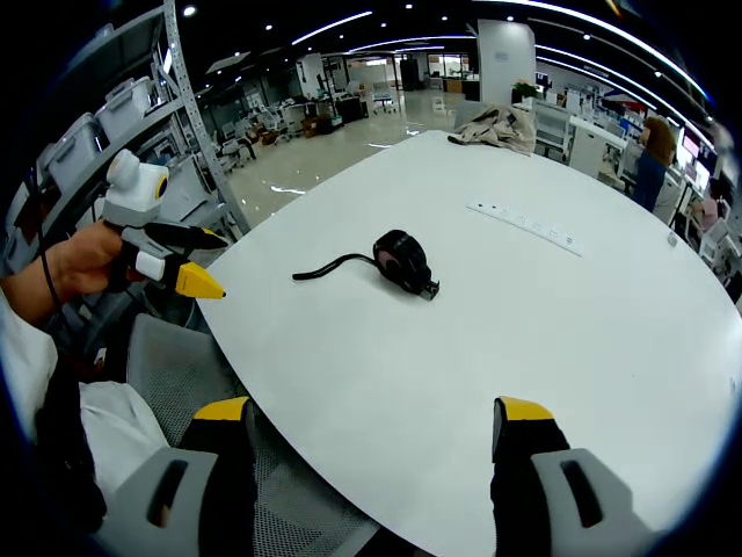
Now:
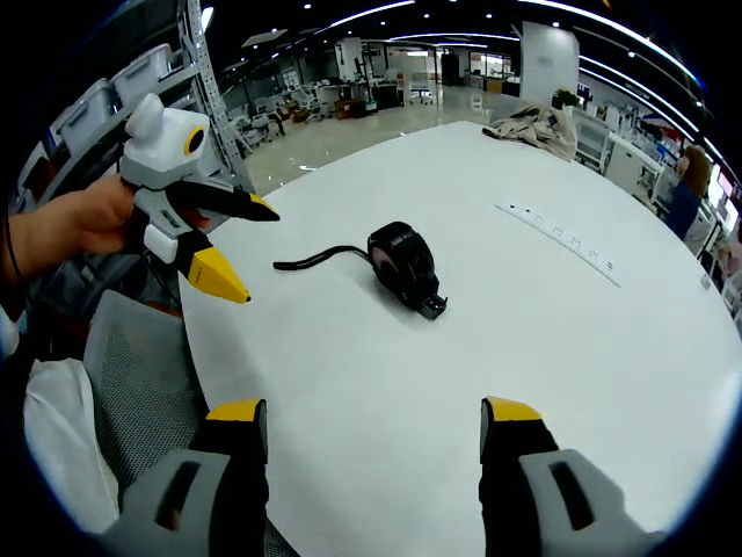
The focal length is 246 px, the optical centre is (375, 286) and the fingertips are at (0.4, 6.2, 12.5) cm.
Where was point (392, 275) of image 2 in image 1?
[396, 270]
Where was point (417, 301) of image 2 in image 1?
[417, 286]
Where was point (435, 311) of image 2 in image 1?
[431, 293]
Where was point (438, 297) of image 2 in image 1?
[432, 282]
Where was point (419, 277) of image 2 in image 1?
[417, 269]
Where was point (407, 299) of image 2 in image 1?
[409, 286]
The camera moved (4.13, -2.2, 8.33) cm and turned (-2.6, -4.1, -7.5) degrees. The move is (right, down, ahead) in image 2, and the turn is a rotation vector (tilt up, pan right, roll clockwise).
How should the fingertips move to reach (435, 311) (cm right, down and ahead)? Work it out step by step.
Same point in image 1: (431, 293)
Lens distortion: small
With the camera's turn undone = (431, 293) rotated by (2.6, 4.1, 7.5) degrees = (449, 290)
Parallax in y = 290 - 311 = -21 px
Pixels from centre = 290 - 286 = 4 px
Depth = (focal length * move down - pixels from centre * move ahead) / parallax = (246 * (-2.2) - 4 * 8.33) / (-21) = (-541.2 - 33.32) / (-21) = -574.52 / (-21) = 27.4 cm
Right of the camera ~ 6.8 cm
Down from the camera ~ 2.9 cm
Offset = (right, down, depth) - fingertips = (6.8, 2.9, 27.4) - (0.4, 6.2, 12.5) = (6.4, -3.3, 14.9) cm
Between the fingers? no
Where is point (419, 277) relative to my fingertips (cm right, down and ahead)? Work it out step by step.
Same point in image 1: (417, 269)
Lens distortion: small
With the camera's turn undone = (417, 269) rotated by (2.6, 4.1, 7.5) degrees = (438, 264)
Parallax in x = 438 - 419 = 19 px
Pixels from centre = 438 - 375 = 63 px
Depth = (focal length * move right - pixels from centre * move ahead) / parallax = (246 * 4.13 - 63 * 8.33) / 19 = (1015.98 - 524.79) / 19 = 491.19 / 19 = 25.9 cm
Right of the camera = (x - centre x) * depth / focal length = (419 - 375) * 25.9 / 246 = 4.6 cm
Down from the camera = (y - centre y) * depth / focal length = (277 - 286) * 25.9 / 246 = -0.9 cm
Offset = (right, down, depth) - fingertips = (4.6, -0.9, 25.9) - (0.4, 6.2, 12.5) = (4.2, -7.1, 13.4) cm
Between the fingers? no
